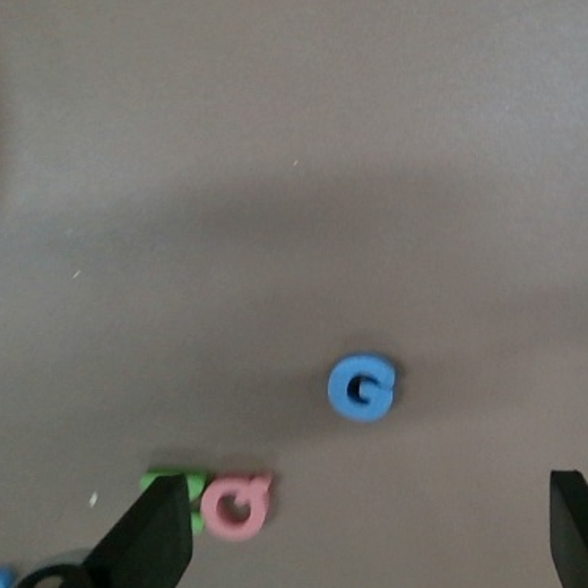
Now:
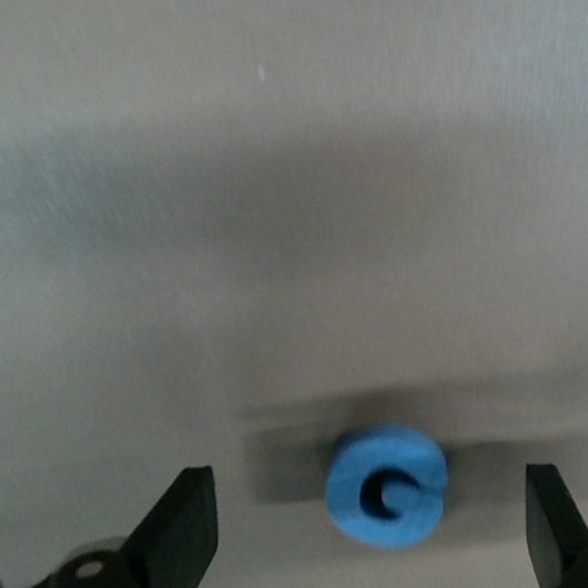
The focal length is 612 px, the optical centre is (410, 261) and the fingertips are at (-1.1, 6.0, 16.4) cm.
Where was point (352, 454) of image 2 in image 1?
[342, 366]
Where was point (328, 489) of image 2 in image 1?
[329, 386]
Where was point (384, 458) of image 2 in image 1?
[360, 368]
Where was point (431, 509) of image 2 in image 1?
[385, 399]
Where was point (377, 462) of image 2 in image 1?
[356, 371]
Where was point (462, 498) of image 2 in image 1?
[407, 393]
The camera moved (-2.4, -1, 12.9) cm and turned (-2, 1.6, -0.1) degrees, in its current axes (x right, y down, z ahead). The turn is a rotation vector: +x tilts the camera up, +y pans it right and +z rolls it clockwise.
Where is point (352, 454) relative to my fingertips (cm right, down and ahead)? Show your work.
Match in image 1: (342, 366)
Lens distortion: small
Corrected for the turn = (342, 366) rotated by (2, -1.6, 0.1) degrees = (325, 344)
Disparity in y = 344 - 454 = -110 px
Pixels from centre = 344 - 261 = 83 px
Depth = (focal length × move down - pixels from centre × move ahead) / disparity = (612 × (-1) - 83 × 12.9) / (-110) = (-612 - 1070.7) / (-110) = -1682.7 / (-110) = 15.3 cm
Right of the camera = (x - centre x) × depth / focal length = (352 - 410) × 15.3 / 612 = -1.5 cm
Down from the camera = (y - centre y) × depth / focal length = (454 - 261) × 15.3 / 612 = 4.8 cm
From the fingertips = (right, down, depth) - fingertips = (-1.5, 4.8, 15.3) - (-1.1, 6.0, 16.4) = (-0.4, -1.2, -1.1) cm
Between the fingers? maybe
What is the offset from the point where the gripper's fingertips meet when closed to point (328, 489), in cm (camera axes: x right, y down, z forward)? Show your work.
Match in image 1: (329, 386)
Lens distortion: small
Corrected for the turn = (329, 386) rotated by (2, -1.6, 0.1) degrees = (312, 364)
Disparity in y = 364 - 489 = -125 px
Pixels from centre = 364 - 261 = 103 px
Depth = (focal length × move down - pixels from centre × move ahead) / disparity = (612 × (-1) - 103 × 12.9) / (-125) = (-612 - 1328.7) / (-125) = -1940.7 / (-125) = 15.5 cm
Right of the camera = (x - centre x) × depth / focal length = (328 - 410) × 15.5 / 612 = -2.1 cm
Down from the camera = (y - centre y) × depth / focal length = (489 - 261) × 15.5 / 612 = 5.8 cm
From the fingertips = (right, down, depth) - fingertips = (-2.1, 5.8, 15.5) - (-1.1, 6.0, 16.4) = (-1.0, -0.2, -0.9) cm
Between the fingers? yes
